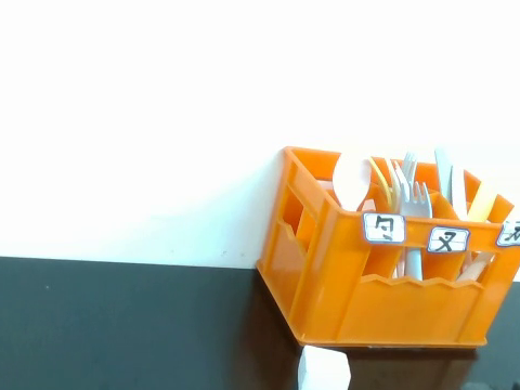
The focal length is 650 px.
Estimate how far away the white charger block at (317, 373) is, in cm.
50.0
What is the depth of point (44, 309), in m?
0.537
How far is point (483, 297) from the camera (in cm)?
60.4
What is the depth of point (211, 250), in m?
0.654
